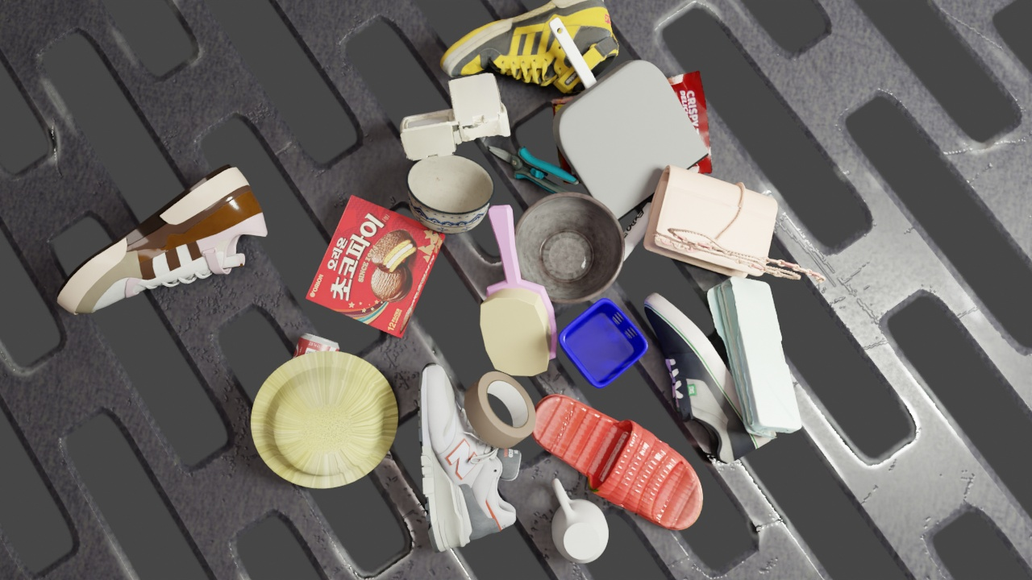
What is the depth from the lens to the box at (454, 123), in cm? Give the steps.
Edges: (400, 139), (505, 106)
Actual size across the line of sight: about 14.0 cm
Apparent size = sqrt((505 - 400)^2 + (139 - 106)^2) = 110 px
Focal length: about 740 px
Depth = focal length * actual size / apparent size = 740 * 14.0 / 110 = 94.2 cm
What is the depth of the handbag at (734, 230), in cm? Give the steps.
Edges: (646, 231), (825, 279)
Actual size across the line of sight: about 22.7 cm
Apparent size = sqrt((825 - 646)^2 + (279 - 231)^2) = 185 px
Depth = focal length * actual size / apparent size = 740 * 22.7 / 185 = 90.8 cm
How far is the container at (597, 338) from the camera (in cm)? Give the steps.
Edges: (577, 369), (633, 322)
Actual size across the line of sight: about 9.2 cm
Apparent size = sqrt((633 - 577)^2 + (369 - 322)^2) = 73 px
Depth = focal length * actual size / apparent size = 740 * 9.2 / 73 = 93.3 cm
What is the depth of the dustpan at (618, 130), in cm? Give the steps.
Edges: (550, 21), (658, 182)
Actual size across the line of sight: about 24.9 cm
Apparent size = sqrt((658 - 550)^2 + (182 - 21)^2) = 194 px
Depth = focal length * actual size / apparent size = 740 * 24.9 / 194 = 95.0 cm
